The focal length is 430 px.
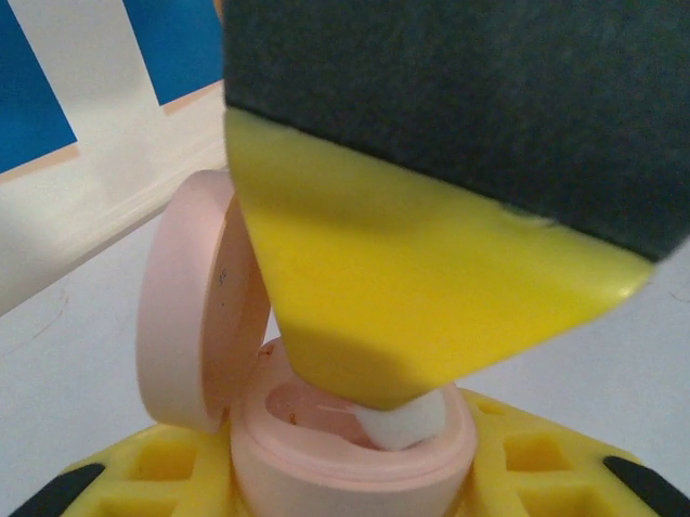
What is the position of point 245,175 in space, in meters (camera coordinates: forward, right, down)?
(0.034, -0.008, -0.007)

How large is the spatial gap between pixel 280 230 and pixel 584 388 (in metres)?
0.367

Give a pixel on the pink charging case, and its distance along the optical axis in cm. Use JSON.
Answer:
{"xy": [346, 465], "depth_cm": 5.3}

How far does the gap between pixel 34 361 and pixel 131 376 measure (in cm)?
10.9

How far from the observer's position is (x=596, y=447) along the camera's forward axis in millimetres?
64

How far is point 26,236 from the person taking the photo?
483mm

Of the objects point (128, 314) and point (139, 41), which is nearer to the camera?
point (128, 314)

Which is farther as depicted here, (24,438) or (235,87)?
(24,438)

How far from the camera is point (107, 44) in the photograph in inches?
20.00

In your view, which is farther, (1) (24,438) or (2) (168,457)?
(1) (24,438)

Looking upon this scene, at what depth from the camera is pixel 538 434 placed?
6.8 cm

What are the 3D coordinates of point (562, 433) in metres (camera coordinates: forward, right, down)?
(0.068, 0.035, 0.028)

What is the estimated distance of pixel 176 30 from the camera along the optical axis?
0.580m

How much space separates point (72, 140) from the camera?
1.640 ft

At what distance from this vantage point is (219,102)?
0.677 m

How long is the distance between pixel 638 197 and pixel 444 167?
0.044 feet

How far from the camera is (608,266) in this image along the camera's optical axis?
0.098 ft

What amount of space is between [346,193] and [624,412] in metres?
0.367

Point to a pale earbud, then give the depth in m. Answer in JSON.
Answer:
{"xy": [409, 426], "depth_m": 0.057}
